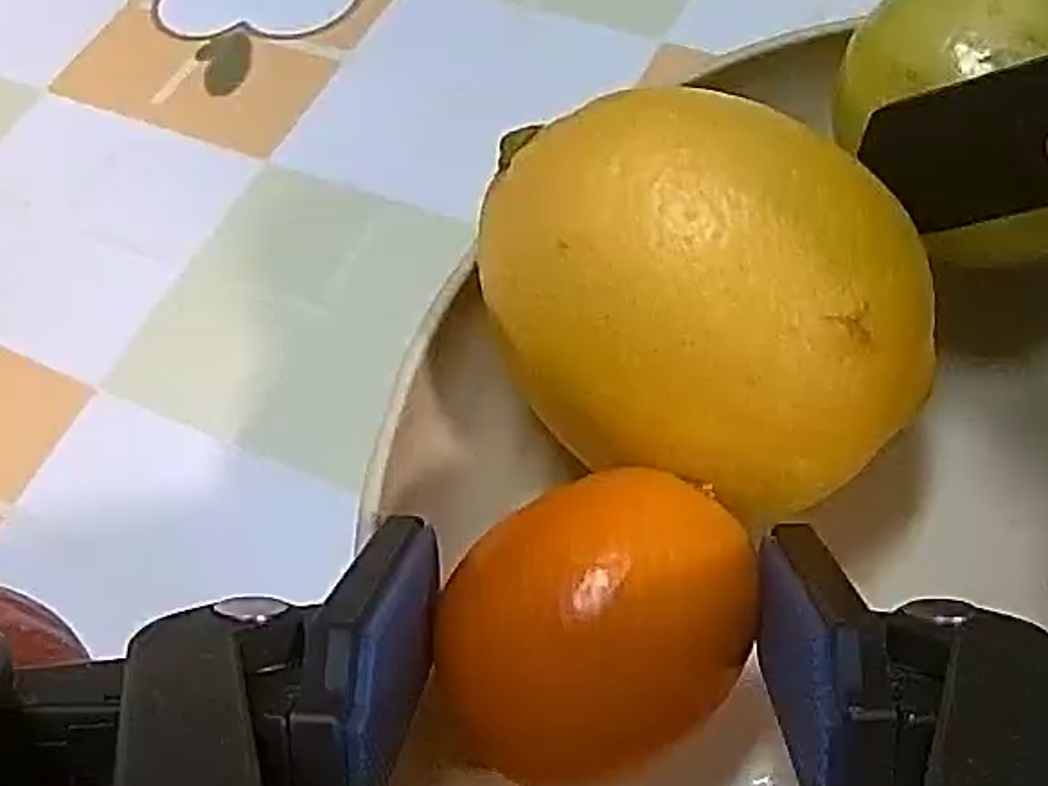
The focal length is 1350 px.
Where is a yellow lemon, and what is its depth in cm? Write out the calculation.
Pixel: (710, 295)
Edge pixels: (540, 132), (867, 459)
Span in the image = sqrt((867 - 540)^2 + (459 - 132)^2) = 462 px
Actual span: about 6.0 cm
Distance = focal length * actual span / span in the image = 1350 * 6.0 / 462 = 17.5 cm
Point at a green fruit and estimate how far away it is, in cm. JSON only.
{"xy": [941, 27], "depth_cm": 19.8}
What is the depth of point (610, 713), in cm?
13.4
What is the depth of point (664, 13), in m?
0.270
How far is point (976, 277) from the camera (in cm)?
21.9
